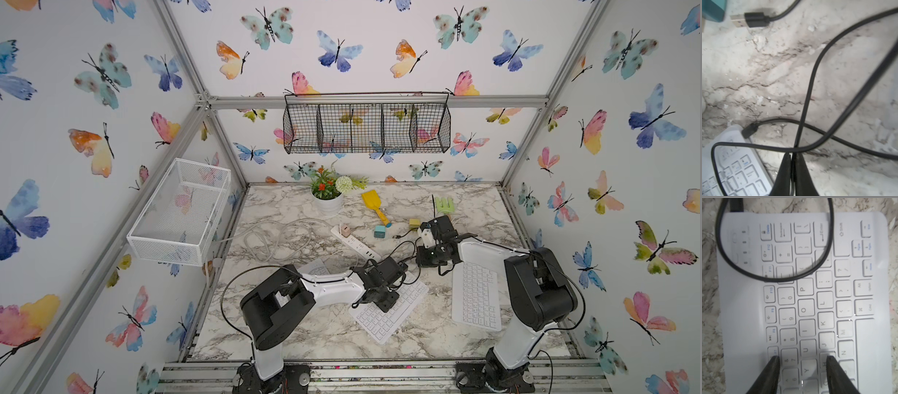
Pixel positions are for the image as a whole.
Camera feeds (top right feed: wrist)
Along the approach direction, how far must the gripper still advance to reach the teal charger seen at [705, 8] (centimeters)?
Looks like 6.9 cm.

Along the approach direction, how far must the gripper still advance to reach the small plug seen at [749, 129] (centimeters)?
Looks like 3.0 cm.

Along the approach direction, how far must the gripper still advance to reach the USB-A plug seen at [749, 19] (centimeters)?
Looks like 5.4 cm.

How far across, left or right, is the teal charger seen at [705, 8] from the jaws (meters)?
0.084 m to the left or so.

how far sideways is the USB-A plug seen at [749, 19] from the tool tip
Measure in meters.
Approximately 0.037 m to the left.

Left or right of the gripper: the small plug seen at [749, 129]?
Going by the photo, left.

